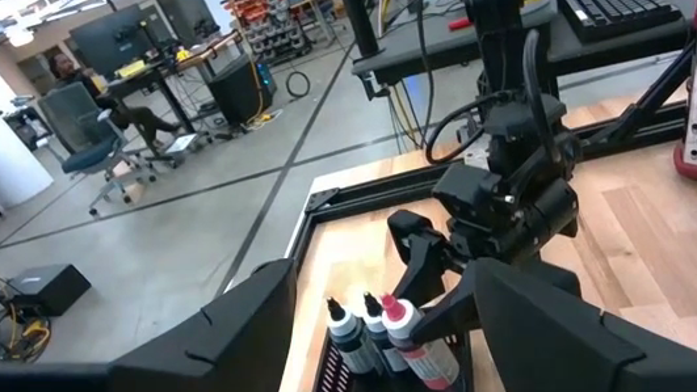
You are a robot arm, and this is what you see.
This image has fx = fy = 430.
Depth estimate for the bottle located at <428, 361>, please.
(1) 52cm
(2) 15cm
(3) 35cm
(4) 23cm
(3)
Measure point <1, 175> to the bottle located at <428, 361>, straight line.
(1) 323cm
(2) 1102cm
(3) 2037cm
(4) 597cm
(4)
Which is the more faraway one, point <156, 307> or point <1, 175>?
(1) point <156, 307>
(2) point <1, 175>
(2)
